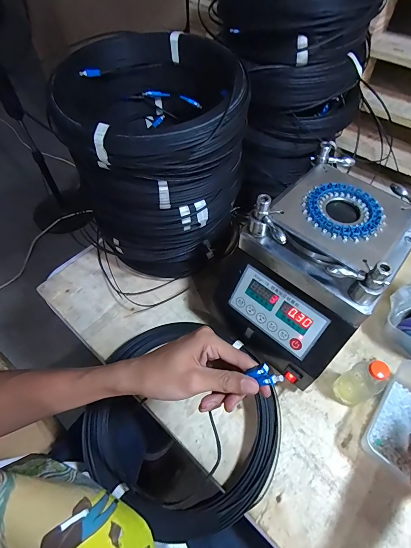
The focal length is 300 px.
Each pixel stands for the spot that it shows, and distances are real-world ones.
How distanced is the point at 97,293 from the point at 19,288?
49.11 inches

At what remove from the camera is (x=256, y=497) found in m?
0.443

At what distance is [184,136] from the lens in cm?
39.2

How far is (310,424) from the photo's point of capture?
0.528 meters

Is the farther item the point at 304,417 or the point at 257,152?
the point at 257,152

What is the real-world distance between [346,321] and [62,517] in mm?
388

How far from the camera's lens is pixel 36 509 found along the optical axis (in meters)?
0.272

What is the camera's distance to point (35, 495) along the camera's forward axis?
0.911 ft

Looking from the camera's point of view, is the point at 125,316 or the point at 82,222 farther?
the point at 82,222

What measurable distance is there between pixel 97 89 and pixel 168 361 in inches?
20.56

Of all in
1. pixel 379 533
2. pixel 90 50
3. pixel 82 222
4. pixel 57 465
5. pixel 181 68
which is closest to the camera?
pixel 57 465

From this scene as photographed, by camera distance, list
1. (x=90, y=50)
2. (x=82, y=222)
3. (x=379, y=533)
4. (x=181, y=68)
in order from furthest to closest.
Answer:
(x=82, y=222) → (x=181, y=68) → (x=90, y=50) → (x=379, y=533)

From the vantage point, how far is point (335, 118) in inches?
24.84

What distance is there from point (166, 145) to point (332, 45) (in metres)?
0.400

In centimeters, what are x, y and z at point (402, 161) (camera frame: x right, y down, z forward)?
(55.0, -31.4, 80.8)

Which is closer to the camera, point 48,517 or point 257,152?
point 48,517

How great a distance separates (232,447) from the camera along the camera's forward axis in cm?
50.9

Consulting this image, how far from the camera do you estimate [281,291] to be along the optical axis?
46.9cm

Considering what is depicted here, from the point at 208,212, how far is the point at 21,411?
386 millimetres

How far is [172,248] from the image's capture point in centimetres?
57.8

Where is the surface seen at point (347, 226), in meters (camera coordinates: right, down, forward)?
(0.201, -0.068, 0.415)

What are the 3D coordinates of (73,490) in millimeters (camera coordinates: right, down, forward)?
(-131, 216, 310)

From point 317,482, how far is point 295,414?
0.327ft
